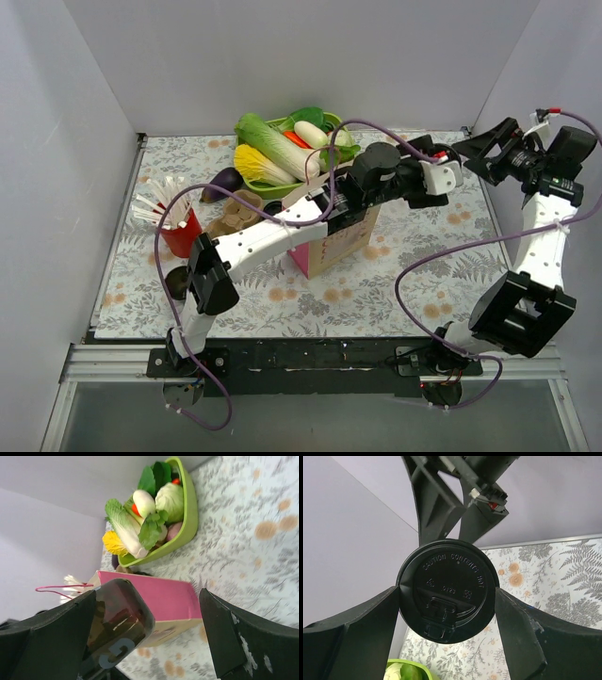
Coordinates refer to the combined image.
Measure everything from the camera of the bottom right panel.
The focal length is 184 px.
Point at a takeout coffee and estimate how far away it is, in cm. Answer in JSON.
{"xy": [448, 589], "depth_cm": 14.9}
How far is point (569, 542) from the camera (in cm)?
46.9
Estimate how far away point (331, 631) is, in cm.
6.1
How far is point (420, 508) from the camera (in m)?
0.19
